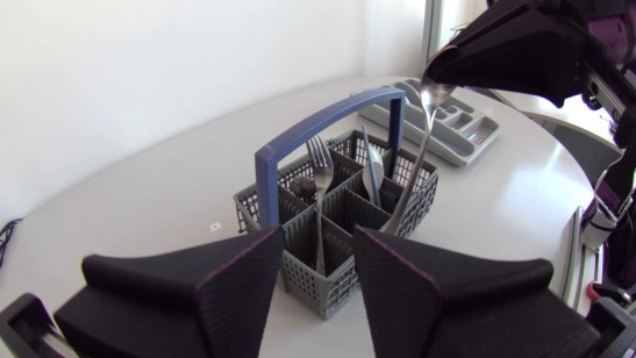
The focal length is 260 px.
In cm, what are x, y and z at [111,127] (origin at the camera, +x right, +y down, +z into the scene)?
(-52.4, -12.2, 50.6)

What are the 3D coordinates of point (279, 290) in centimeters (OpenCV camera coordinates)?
(-5.0, 14.5, 32.0)

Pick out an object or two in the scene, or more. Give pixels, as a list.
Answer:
- spoon (428, 124)
- organizer (458, 122)

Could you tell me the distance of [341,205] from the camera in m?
0.308

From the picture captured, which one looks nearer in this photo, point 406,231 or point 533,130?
point 406,231

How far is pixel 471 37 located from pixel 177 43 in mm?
665

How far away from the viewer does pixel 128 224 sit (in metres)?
0.395

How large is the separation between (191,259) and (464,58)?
14.2cm

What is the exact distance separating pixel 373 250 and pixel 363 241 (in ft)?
0.047

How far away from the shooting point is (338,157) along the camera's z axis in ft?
1.175

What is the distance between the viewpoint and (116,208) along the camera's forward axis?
42.4 centimetres

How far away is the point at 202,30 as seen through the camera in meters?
0.562

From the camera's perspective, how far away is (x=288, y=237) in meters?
0.264

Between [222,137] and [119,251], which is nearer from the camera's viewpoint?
[119,251]

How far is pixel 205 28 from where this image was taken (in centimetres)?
56.2

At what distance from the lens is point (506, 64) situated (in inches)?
3.69

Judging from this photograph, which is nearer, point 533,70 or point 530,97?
point 533,70

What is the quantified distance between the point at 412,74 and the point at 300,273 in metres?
1.399
